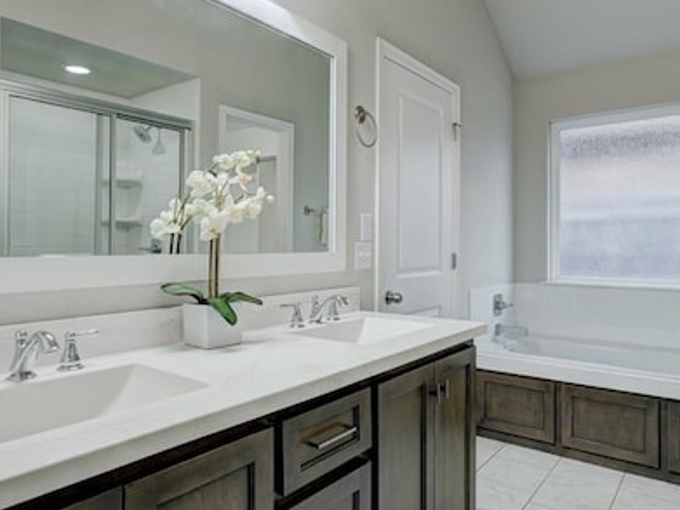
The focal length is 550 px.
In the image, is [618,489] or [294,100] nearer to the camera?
[294,100]

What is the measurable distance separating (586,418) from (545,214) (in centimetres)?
163

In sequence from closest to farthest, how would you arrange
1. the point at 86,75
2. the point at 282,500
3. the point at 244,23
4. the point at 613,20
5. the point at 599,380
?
the point at 282,500 < the point at 86,75 < the point at 244,23 < the point at 599,380 < the point at 613,20

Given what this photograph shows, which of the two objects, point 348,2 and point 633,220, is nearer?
point 348,2

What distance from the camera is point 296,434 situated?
111 cm

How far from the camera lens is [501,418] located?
3.13 metres

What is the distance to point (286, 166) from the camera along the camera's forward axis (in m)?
2.01

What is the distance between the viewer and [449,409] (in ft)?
5.51

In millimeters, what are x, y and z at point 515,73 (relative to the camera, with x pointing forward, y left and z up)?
(4032, -1278, 1323)

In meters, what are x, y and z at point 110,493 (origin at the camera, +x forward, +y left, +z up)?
(0.78, 0.33, -0.35)

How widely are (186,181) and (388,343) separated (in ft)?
2.47

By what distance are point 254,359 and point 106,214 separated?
1.82 ft

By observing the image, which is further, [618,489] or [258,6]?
[618,489]

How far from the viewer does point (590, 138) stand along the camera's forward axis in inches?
153

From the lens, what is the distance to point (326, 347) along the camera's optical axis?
147 centimetres

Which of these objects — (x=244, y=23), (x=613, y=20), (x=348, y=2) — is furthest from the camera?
(x=613, y=20)

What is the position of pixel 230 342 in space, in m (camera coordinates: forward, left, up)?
(1.47, 0.30, -0.23)

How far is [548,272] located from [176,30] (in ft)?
10.5

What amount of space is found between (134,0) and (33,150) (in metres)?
0.53

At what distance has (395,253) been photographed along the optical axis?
2593mm

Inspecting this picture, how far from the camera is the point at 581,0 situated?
3405 millimetres

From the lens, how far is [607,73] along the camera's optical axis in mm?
3766

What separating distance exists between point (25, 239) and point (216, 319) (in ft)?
1.61
